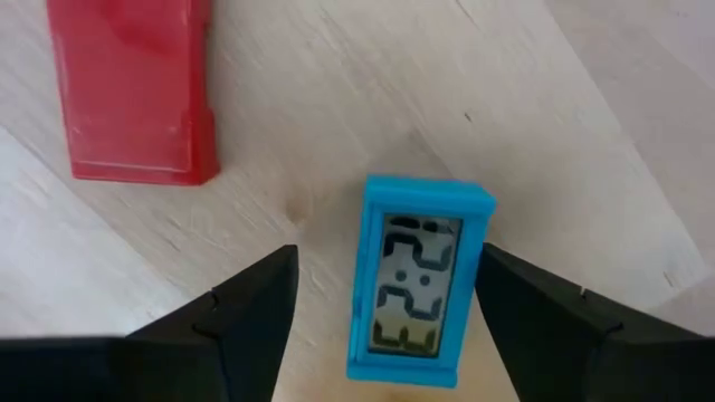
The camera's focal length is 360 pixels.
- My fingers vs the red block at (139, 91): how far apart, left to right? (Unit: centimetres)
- My estimate is 6.4 centimetres left.
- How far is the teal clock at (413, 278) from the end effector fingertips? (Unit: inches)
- Close to 0.3 inches.
